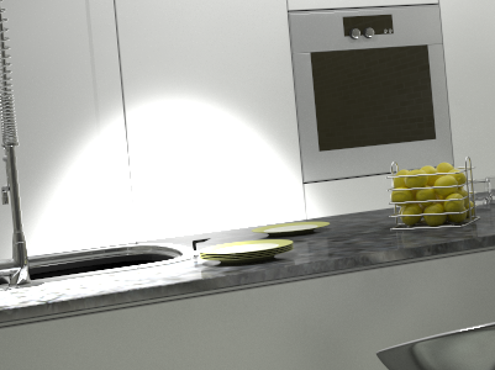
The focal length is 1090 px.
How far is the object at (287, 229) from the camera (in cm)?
300.7
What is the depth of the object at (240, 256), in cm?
252.6
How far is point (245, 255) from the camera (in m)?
2.517
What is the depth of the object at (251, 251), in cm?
252.6
